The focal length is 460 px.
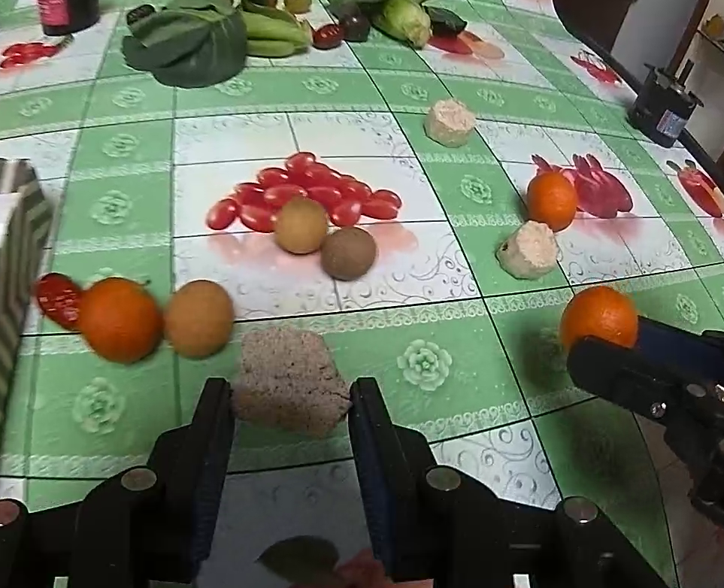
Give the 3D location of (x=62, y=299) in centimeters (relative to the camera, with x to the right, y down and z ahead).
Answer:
(-11.3, 0.3, 15.0)

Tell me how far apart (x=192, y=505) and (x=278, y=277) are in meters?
0.129

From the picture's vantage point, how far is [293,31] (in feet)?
0.955

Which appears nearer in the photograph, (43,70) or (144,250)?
(144,250)

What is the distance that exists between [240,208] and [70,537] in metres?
0.173

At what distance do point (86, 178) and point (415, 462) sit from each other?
212 millimetres

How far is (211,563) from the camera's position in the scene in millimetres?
124

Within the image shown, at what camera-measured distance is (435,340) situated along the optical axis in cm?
19.2

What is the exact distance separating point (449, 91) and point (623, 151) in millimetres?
163

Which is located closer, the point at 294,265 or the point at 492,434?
the point at 492,434

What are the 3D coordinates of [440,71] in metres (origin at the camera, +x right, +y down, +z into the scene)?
(0.068, -0.176, 0.338)

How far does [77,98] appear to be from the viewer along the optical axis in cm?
24.0

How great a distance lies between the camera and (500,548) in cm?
6.4

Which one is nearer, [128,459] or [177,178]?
[128,459]

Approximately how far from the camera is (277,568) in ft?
0.418

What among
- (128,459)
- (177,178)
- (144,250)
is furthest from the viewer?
(177,178)

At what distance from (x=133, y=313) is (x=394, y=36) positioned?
0.334 meters

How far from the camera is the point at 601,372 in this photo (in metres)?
0.139

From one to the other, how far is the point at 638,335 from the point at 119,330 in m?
0.190

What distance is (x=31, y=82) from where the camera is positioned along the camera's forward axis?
9.64 inches

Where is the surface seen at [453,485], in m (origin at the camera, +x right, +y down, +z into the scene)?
(0.018, 0.035, 0.081)

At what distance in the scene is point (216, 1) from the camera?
11.46 inches

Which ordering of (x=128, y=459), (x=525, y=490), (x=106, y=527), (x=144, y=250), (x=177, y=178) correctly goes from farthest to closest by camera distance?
(x=177, y=178) → (x=144, y=250) → (x=525, y=490) → (x=128, y=459) → (x=106, y=527)
